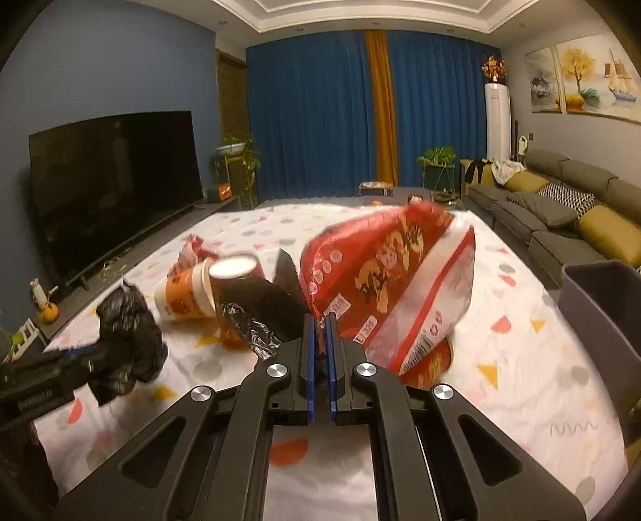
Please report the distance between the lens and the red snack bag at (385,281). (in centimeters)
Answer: 13.8 cm
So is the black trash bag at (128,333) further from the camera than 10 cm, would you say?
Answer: Yes
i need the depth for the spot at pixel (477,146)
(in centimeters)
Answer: 252.3 cm
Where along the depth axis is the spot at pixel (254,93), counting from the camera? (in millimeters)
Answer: 2724 mm
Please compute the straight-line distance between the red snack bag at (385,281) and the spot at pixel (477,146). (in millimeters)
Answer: 3505 mm
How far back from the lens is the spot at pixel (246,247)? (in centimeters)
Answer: 46.2 cm
